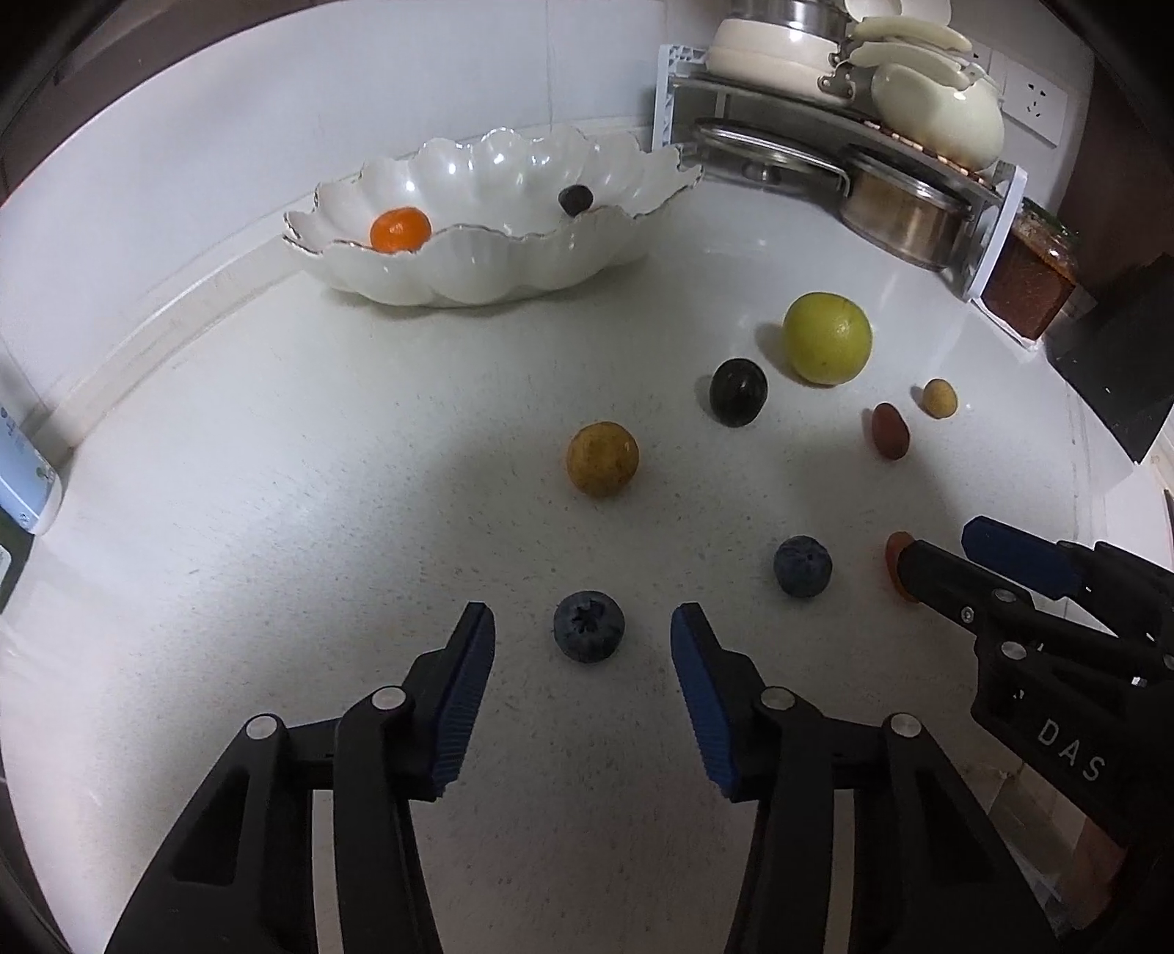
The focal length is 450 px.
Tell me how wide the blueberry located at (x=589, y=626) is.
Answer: 0.022 metres
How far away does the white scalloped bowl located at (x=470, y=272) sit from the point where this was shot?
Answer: 0.189 metres
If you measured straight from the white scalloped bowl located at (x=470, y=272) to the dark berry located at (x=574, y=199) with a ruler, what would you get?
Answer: 0.172 metres
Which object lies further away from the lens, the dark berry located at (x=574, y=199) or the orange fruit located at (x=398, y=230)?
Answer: the dark berry
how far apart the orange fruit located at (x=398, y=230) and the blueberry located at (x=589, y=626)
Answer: 0.286 metres
